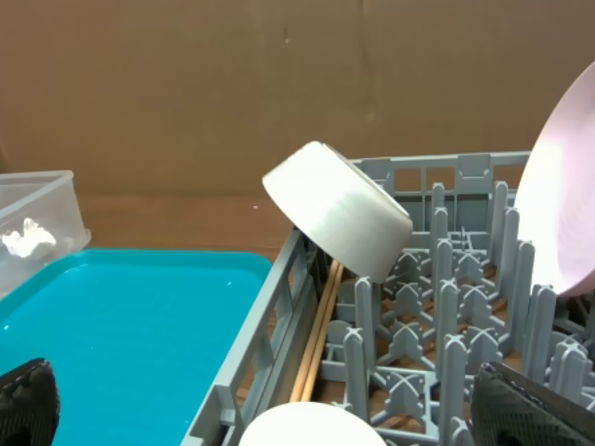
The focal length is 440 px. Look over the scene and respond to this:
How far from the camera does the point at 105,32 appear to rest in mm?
634

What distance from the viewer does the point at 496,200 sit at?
410mm

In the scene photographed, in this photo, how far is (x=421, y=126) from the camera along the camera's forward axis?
57.6cm

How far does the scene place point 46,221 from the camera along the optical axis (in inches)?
20.69

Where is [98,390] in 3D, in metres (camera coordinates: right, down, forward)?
(-0.165, 0.139, 0.346)

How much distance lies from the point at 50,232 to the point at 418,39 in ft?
1.698

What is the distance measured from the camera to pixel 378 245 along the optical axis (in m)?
0.289

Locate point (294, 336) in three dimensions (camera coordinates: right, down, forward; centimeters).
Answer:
(-0.3, 8.0, 30.7)

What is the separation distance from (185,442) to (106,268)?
39.6cm

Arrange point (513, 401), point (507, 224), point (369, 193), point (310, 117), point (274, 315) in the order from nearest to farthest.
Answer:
point (513, 401) → point (369, 193) → point (274, 315) → point (507, 224) → point (310, 117)

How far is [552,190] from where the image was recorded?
1.243ft

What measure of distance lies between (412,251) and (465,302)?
10.3 centimetres

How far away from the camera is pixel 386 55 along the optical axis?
0.548 m

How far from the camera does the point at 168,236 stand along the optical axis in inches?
23.64

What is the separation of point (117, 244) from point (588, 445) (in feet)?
2.002

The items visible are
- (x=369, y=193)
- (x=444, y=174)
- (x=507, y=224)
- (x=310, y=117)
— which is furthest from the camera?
(x=310, y=117)

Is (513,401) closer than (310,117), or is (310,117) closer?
(513,401)

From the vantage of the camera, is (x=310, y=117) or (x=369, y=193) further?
(x=310, y=117)

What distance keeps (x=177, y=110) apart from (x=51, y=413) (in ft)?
2.057

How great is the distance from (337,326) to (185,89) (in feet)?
1.486

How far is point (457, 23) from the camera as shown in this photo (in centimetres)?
51.2

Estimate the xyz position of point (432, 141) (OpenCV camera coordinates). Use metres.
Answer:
(0.174, -0.106, 0.581)

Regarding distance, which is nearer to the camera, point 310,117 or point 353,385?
point 353,385
